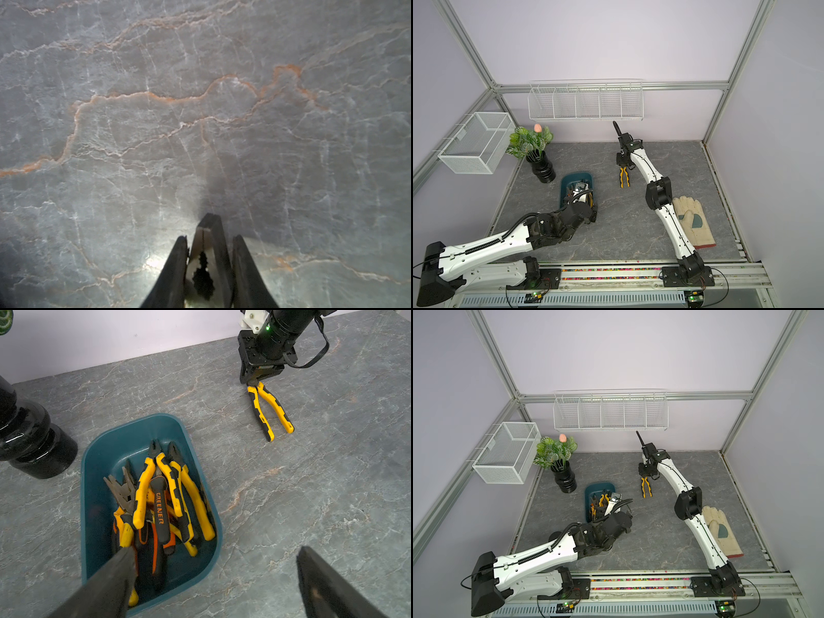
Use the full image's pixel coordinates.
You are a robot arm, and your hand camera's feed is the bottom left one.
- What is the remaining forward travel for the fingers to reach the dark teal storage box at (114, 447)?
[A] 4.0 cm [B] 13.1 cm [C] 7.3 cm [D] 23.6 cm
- D
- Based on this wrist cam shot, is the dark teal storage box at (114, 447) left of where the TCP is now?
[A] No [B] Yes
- B
